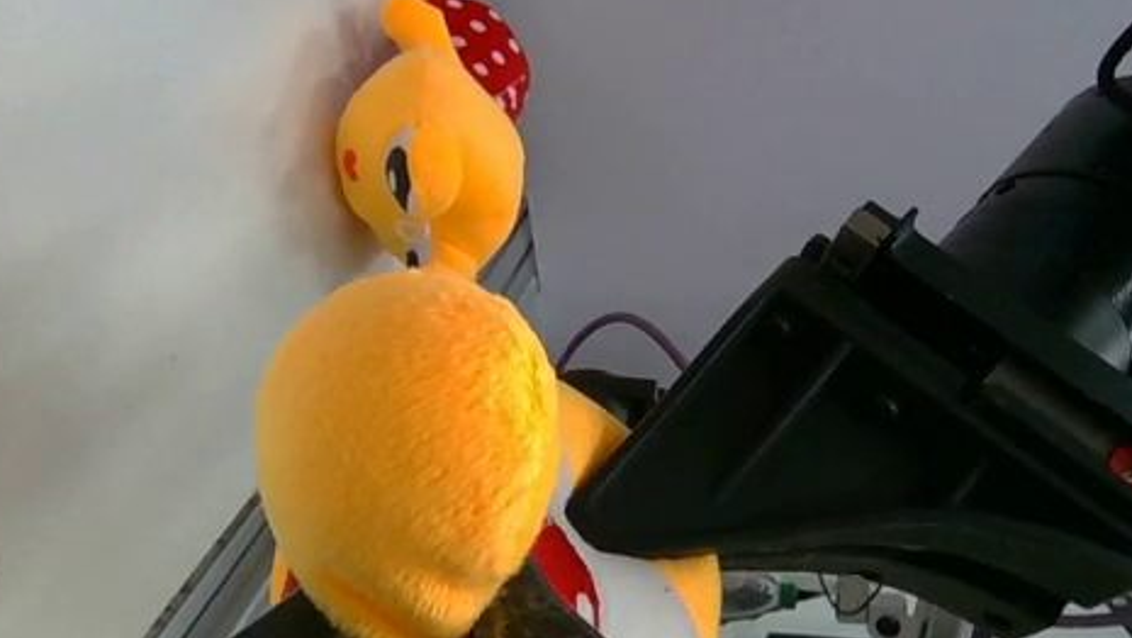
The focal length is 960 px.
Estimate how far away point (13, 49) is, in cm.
28.1
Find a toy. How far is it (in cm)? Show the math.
Position in the image: (429, 147)
Edge pixels: (354, 96), (524, 163)
Apparent span = sqrt((524 - 354)^2 + (163 - 96)^2) = 183 px
Physical span ≈ 8.8 cm
Distance from the camera = focal length * physical span / apparent span = 960 * 8.8 / 183 = 46.2 cm
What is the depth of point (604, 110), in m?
0.721
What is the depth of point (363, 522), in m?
0.091
